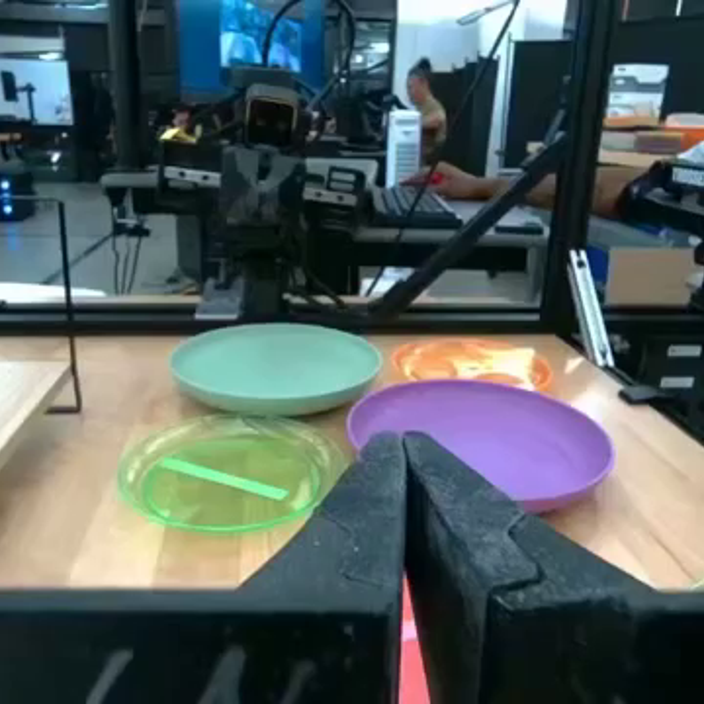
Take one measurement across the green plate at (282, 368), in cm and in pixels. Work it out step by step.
Real size ≈ 18.8 cm
Edges: (171, 369), (380, 369)
Apparent size = 380 − 171 = 209 px
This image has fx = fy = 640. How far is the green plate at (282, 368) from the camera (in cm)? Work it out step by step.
Depth = focal length × real size ÷ apparent size = 640 × 18.8 ÷ 209 = 57.6 cm
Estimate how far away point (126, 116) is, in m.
1.049
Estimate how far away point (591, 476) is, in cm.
42.6
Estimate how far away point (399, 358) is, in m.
0.656
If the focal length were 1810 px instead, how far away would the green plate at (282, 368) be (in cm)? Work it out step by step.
Depth = focal length × real size ÷ apparent size = 1810 × 18.8 ÷ 209 = 162.8 cm
